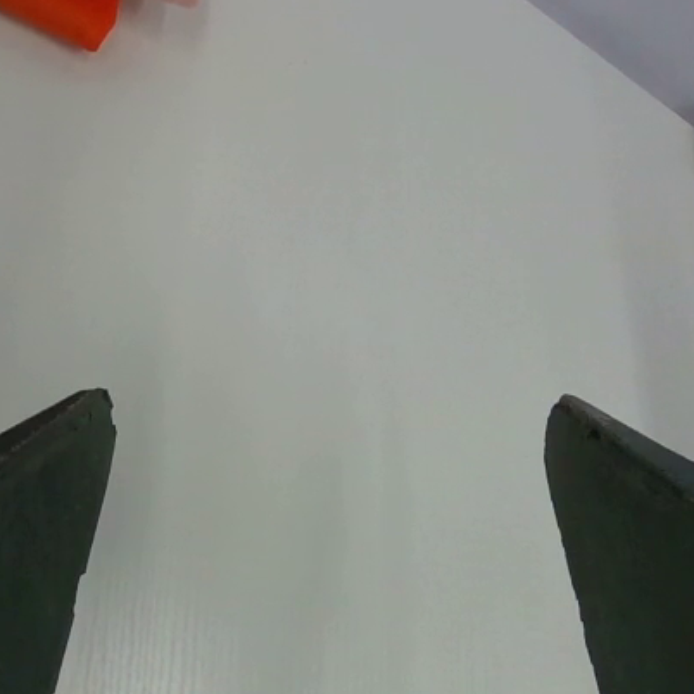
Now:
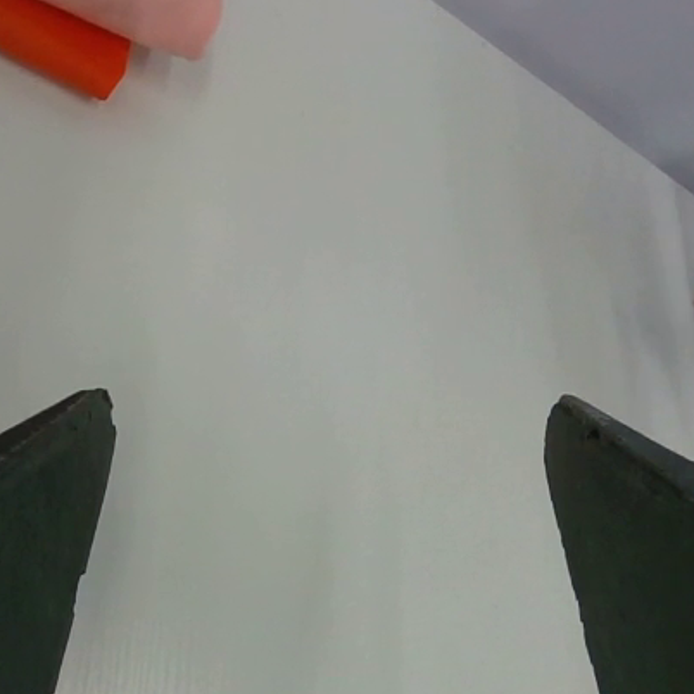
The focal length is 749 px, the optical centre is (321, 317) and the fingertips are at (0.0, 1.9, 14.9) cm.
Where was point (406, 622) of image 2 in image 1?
[417, 596]
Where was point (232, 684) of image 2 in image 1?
[240, 661]
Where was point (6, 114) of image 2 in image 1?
out of view
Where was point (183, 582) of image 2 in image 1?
[190, 559]
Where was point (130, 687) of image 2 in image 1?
[135, 665]
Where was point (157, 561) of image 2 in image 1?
[163, 540]
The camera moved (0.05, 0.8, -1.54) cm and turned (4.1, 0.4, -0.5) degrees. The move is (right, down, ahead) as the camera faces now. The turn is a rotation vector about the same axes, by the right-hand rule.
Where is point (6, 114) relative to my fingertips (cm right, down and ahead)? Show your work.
In image 1: out of view, so can't triangulate
Estimated depth ≈ 33.9 cm
Right of the camera ≈ -14.4 cm
Down from the camera ≈ -9.3 cm
Offset = (right, down, depth) - fingertips = (-14.4, -9.3, 33.9) - (0.0, 1.9, 14.9) = (-14.4, -11.2, 19.0) cm
Would the fingertips close on that exact spot? no
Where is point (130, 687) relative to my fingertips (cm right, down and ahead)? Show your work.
In image 1: (135, 665)
Lens distortion: small
Without the rotation = (135, 665) rotated by (-4.1, -0.4, 0.5) degrees = (119, 731)
Shift in y = 731 - 687 = 44 px
Pixels from centre = 731 - 317 = 414 px
Depth = (focal length · move down - pixels from centre · move ahead) / shift = (749 · 0.8 - 414 · (-1.54)) / 44 = (599.2 - (-637.56)) / 44 = 1236.76 / 44 = 28.1 cm
Right of the camera ≈ -7.3 cm
Down from the camera ≈ 14.1 cm
Offset = (right, down, depth) - fingertips = (-7.3, 14.1, 28.1) - (0.0, 1.9, 14.9) = (-7.3, 12.2, 13.2) cm
Would the fingertips close on that exact spot? no
